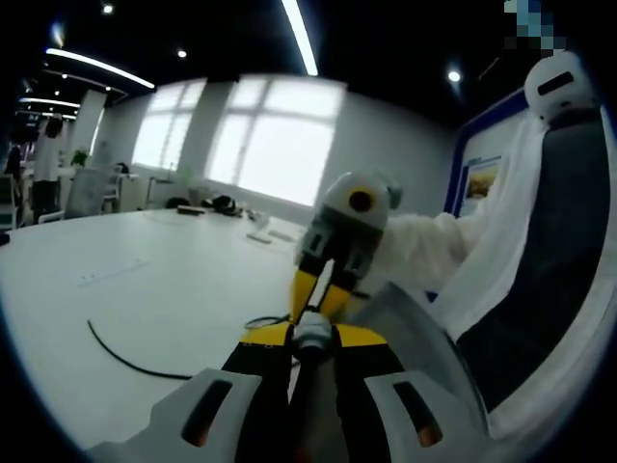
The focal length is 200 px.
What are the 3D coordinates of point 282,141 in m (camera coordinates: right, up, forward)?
(-0.364, 1.161, 2.400)

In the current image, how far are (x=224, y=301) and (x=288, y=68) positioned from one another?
3006mm

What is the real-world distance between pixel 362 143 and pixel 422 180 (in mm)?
872

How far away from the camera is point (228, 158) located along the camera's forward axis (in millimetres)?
2522

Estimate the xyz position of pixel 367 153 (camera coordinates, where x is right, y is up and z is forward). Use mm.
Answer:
(674, 947, 2264)

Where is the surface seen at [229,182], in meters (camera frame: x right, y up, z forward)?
(-1.111, 0.679, 2.570)

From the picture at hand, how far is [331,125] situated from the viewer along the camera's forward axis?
2.289 m

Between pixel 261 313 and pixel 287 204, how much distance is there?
6.844 feet

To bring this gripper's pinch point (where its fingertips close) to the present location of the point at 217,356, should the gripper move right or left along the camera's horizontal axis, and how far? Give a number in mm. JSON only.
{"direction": "left", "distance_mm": 186}

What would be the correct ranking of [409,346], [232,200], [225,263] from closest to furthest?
[409,346] → [225,263] → [232,200]

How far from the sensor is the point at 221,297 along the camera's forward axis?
51.4 centimetres

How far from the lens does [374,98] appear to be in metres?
2.126

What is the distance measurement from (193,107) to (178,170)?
1077 millimetres

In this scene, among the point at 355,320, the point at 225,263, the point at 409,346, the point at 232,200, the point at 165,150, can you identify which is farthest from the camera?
the point at 165,150

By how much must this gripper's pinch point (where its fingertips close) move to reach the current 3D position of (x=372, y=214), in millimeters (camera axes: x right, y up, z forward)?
(63, 78, 99)

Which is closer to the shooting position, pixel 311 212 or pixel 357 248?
pixel 357 248

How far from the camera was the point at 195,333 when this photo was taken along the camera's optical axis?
0.347 metres

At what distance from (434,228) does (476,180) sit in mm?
1873

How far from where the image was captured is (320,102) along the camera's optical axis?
2.251 metres

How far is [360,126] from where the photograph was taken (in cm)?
222.2

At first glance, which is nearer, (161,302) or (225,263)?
(161,302)

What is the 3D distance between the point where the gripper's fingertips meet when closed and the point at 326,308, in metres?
0.067

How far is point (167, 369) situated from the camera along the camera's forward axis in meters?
0.225

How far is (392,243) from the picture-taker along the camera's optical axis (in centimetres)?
31.5

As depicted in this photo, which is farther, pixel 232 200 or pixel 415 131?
pixel 415 131

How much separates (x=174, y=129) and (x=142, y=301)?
136.44 inches

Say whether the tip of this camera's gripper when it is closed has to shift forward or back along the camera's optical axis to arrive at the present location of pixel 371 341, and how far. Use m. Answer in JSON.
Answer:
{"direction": "back", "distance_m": 0.033}
